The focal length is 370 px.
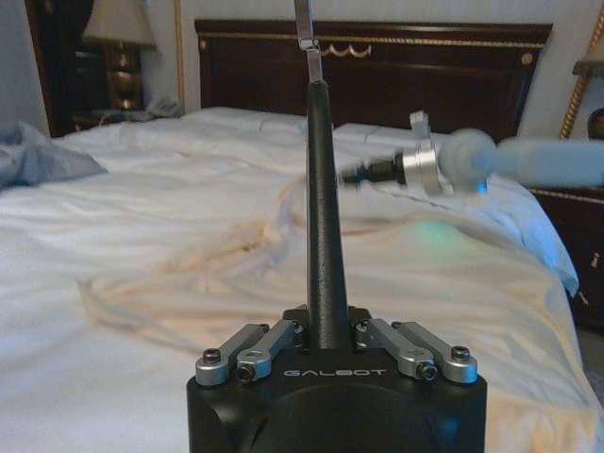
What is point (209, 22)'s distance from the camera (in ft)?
7.525

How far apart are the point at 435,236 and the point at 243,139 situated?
2.991ft

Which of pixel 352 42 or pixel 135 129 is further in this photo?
pixel 352 42

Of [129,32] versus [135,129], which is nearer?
[135,129]

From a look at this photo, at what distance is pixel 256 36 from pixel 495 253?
2.062 m

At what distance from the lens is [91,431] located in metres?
0.304

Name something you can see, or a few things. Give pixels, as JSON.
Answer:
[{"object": "clothes hanger", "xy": [325, 244]}]

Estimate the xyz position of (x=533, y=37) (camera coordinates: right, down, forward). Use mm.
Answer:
(1043, -883, 1686)

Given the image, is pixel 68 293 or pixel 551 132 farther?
pixel 551 132

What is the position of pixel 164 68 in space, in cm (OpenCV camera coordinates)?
(-98.9, -115.1, 261.8)

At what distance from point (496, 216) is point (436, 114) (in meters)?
1.189

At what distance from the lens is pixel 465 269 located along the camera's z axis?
63.3 cm

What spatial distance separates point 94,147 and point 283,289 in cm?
128.3

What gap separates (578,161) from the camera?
573 millimetres

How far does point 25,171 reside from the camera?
90.3 centimetres

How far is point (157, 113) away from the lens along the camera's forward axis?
2369mm

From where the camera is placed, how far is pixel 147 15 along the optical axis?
254.1 cm

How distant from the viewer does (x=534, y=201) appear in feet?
3.434
